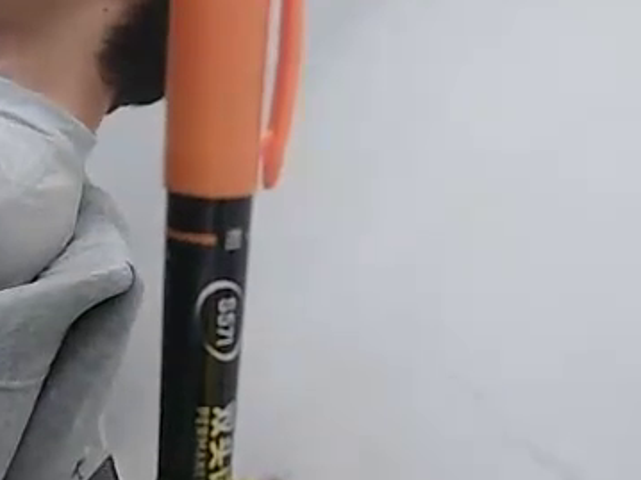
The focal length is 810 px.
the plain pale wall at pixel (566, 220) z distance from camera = 80.8 cm
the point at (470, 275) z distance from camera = 85.8 cm
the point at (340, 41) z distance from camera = 105.8 cm
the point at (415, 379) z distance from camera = 86.4 cm
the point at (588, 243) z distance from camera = 78.9 cm
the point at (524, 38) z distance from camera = 88.8 cm
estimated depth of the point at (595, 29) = 83.8 cm
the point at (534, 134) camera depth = 85.3 cm
